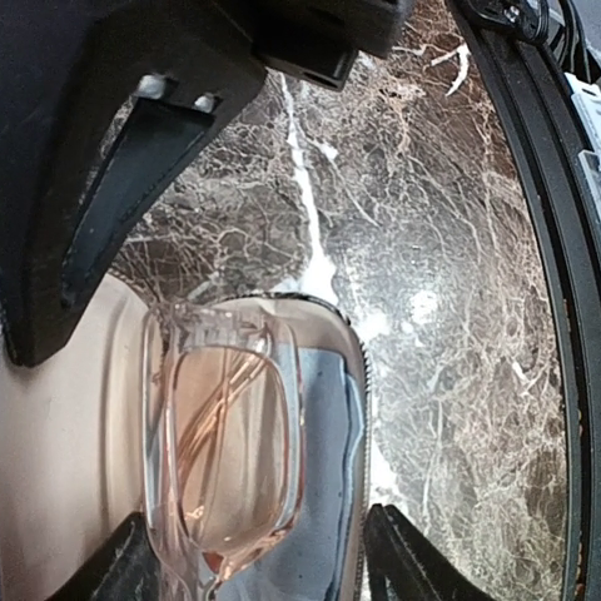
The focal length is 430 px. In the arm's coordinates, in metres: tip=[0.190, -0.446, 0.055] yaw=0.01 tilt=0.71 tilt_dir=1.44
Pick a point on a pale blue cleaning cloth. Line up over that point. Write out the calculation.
Pale blue cleaning cloth: pixel (302, 570)
Going straight down, the gripper lands at: (262, 525)
Error right in the picture ≈ 0.011 m
Error up in the picture ≈ -0.013 m
Picture right, in the arm's axes = (cos(yaw), sin(yaw)) = (cos(0.01), sin(0.01)) = (1.000, 0.010)
Picture up, in the arm's axes = (-sin(yaw), cos(yaw)) = (-0.010, 1.000)
Move = error right × picture right + error up × picture up = 0.011 × (1.000, 0.010) + (-0.013) × (-0.010, 1.000) = (0.011, -0.013) m
New position = tip + move = (0.190, -0.446) + (0.011, -0.013) = (0.201, -0.459) m
Distance to move = √(0.011² + (-0.013)²) = 0.017 m
Lined up before the move (within 0.02 m)? 0.017 < 0.02, so yes
